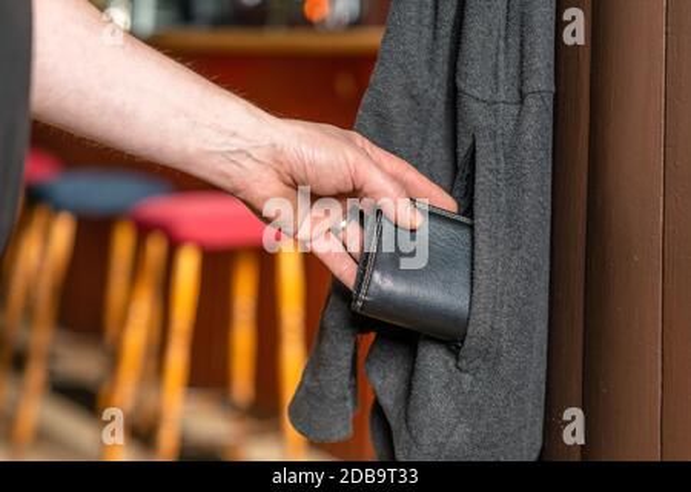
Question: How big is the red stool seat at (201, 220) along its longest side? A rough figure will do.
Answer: About 29 cm.

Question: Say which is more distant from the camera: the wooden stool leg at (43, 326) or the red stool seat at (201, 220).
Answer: The wooden stool leg is farther.

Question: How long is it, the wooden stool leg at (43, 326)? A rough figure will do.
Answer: About 65 cm.

